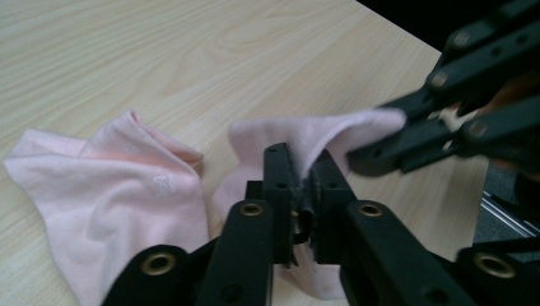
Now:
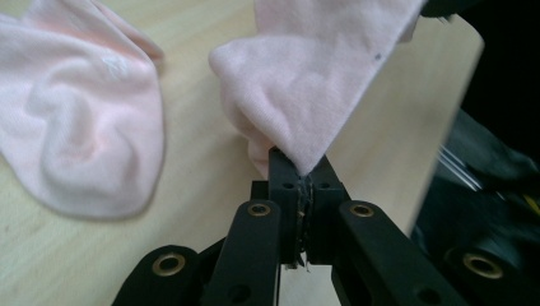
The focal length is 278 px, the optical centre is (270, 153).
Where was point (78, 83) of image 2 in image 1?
[131, 202]
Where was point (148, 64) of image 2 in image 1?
[192, 175]
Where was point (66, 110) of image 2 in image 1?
[123, 232]
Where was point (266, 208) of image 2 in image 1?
on the gripper
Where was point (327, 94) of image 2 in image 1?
hidden
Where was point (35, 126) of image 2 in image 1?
[95, 251]
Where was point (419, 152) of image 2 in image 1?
[454, 227]
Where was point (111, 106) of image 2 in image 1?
[160, 218]
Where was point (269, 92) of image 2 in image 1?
hidden
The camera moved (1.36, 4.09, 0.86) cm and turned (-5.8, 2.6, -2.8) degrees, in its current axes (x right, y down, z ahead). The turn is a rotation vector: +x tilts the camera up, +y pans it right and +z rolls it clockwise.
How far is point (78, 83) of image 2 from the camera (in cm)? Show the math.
Match in image 1: (131, 202)
Lens distortion: small
With the camera's turn undone = (131, 202) rotated by (5.8, -2.6, 2.8) degrees = (115, 167)
Disparity in y = 167 − 83 = 84 px
Pixels from centre = 167 − 153 = 14 px
Depth = (focal length × move down − pixels from centre × move ahead) / disparity = (278 × 4.09 − 14 × 0.86) / 84 = (1137.02 − 12.04) / 84 = 1124.98 / 84 = 13.4 cm
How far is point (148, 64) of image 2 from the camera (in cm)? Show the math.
Match in image 1: (192, 175)
Lens distortion: small
With the camera's turn undone = (192, 175) rotated by (5.8, -2.6, 2.8) degrees = (178, 143)
Disparity in y = 143 − 64 = 79 px
Pixels from centre = 143 − 153 = -10 px
Depth = (focal length × move down − pixels from centre × move ahead) / disparity = (278 × 4.09 − (-10) × 0.86) / 79 = (1137.02 − (-8.6)) / 79 = 1145.62 / 79 = 14.5 cm
